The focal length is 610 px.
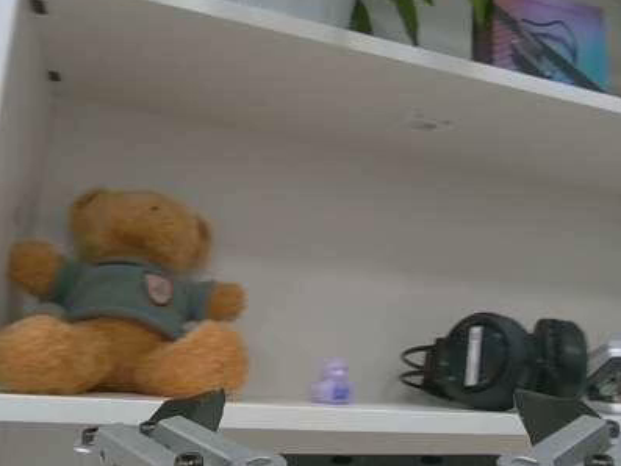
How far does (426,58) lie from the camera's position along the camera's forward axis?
1.962 feet

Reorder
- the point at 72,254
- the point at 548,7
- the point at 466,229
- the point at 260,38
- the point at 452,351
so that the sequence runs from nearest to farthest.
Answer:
the point at 260,38 < the point at 452,351 < the point at 72,254 < the point at 548,7 < the point at 466,229

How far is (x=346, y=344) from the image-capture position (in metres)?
0.769

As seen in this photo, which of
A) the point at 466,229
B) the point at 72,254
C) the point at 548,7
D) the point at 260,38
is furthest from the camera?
the point at 466,229

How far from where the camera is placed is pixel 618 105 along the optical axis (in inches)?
26.17

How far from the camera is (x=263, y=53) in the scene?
23.50 inches

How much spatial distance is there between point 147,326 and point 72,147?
258mm

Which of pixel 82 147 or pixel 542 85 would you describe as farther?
pixel 82 147

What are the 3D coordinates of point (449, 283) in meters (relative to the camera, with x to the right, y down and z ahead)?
(0.191, 0.069, 0.827)

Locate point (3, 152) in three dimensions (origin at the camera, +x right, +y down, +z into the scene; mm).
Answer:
(-249, -65, 515)

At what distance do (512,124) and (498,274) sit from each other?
0.771 feet

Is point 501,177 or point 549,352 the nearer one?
point 549,352

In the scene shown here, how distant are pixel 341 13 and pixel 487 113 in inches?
7.75

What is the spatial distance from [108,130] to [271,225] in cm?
22.0

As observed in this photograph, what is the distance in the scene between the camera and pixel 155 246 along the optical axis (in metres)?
0.618

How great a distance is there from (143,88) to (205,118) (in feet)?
0.287

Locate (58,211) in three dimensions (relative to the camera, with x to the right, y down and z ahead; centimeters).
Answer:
(-27.9, -2.3, 70.0)

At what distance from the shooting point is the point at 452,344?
630mm

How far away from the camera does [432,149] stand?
2.637ft

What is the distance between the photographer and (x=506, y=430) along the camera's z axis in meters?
0.543

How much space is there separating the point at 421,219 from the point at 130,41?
43.1 centimetres

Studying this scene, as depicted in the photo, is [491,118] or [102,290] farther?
[491,118]

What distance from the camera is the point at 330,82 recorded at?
644 millimetres
